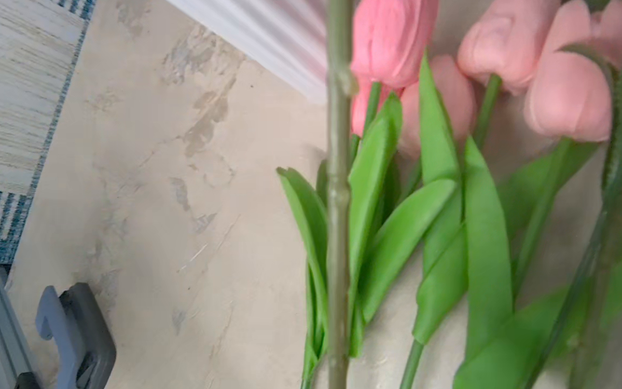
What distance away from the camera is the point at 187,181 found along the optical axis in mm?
310

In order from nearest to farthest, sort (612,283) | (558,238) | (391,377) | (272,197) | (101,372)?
(612,283) < (558,238) < (391,377) < (272,197) < (101,372)

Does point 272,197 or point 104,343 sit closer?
point 272,197

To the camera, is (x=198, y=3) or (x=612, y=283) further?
(x=198, y=3)

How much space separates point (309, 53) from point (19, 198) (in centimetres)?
59.1

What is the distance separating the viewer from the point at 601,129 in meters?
0.117

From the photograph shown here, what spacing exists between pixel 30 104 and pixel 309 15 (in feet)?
1.800

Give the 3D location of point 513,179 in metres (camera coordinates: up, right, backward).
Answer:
(0.005, 0.083, -0.143)

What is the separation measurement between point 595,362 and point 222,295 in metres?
0.215

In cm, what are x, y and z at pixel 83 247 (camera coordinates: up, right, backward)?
(-5.5, -24.3, -40.8)

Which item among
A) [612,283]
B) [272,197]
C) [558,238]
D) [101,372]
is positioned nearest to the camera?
[612,283]

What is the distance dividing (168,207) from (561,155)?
28.7 centimetres

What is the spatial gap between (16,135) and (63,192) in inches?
6.25

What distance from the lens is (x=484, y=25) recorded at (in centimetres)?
14.7

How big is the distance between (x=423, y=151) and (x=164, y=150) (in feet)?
0.855

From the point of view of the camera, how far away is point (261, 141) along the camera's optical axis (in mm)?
263

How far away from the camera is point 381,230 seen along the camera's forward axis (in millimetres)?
160

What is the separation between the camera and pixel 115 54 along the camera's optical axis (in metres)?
0.444

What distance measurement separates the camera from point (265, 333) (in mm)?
227

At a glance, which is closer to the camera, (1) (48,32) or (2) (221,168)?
(2) (221,168)

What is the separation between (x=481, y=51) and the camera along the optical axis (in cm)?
14.5

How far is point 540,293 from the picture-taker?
0.465 feet

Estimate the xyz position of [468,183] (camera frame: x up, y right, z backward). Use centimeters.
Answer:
(0.4, 6.4, -14.4)
